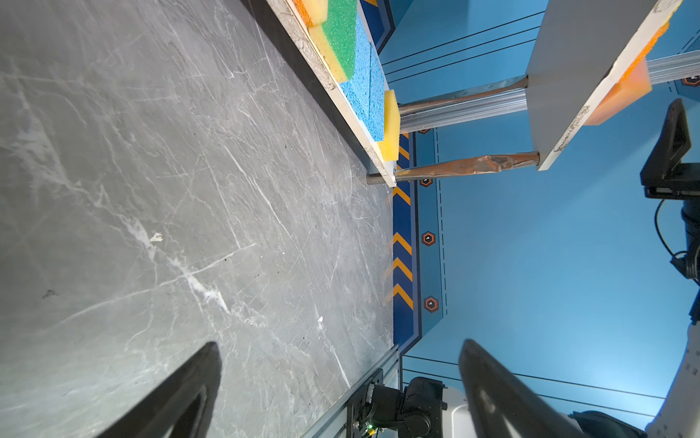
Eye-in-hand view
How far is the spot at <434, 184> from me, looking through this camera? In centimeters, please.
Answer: 86.1 centimeters.
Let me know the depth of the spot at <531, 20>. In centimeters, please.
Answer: 57.5 centimeters.
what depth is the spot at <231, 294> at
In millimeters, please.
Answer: 217 millimeters.
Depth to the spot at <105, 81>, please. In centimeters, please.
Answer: 14.4 centimeters.
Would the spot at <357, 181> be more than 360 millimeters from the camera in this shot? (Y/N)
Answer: Y.
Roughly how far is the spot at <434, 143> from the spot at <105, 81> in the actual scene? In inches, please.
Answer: 35.6 inches.
